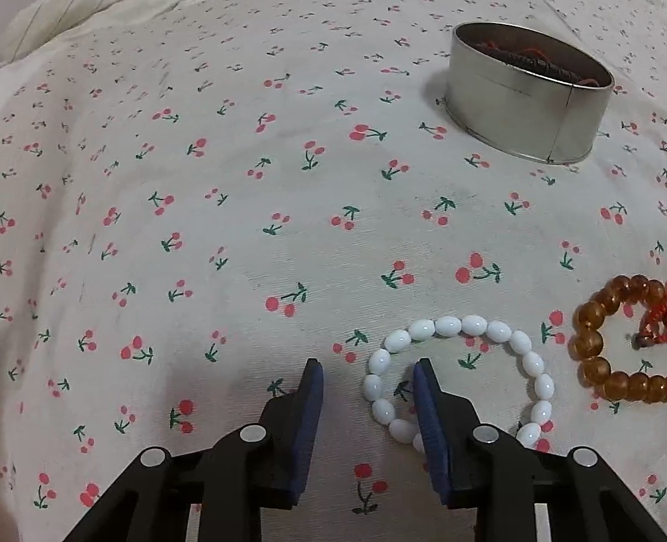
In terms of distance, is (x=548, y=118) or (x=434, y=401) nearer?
(x=434, y=401)

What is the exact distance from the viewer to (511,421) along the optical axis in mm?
98

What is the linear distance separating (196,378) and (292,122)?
141mm

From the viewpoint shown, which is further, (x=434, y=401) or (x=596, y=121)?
(x=596, y=121)

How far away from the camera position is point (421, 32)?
22.8 centimetres

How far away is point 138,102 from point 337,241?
22.9 cm

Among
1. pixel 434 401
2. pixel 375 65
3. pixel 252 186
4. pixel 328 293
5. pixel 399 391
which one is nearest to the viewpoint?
pixel 434 401

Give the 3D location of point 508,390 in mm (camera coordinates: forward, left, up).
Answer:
(104, -62, -43)

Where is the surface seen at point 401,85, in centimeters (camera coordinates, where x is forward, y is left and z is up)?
(18.9, -4.1, 11.8)

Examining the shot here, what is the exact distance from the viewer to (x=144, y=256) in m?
0.157

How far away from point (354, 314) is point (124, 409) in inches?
4.40

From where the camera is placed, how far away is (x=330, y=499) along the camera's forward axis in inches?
3.71

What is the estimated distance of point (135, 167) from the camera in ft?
0.621

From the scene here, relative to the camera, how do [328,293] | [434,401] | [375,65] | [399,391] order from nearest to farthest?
[434,401] < [399,391] < [328,293] < [375,65]

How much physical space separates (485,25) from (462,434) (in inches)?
8.92

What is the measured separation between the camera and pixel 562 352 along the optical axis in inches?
4.20

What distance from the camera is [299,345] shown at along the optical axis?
0.125 metres

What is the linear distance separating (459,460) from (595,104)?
0.560 feet

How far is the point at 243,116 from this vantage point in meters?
0.190

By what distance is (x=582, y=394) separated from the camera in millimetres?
96

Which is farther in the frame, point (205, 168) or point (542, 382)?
point (205, 168)

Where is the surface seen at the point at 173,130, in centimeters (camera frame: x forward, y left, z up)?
(19.4, 10.7, 9.3)

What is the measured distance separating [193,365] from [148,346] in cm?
2.7
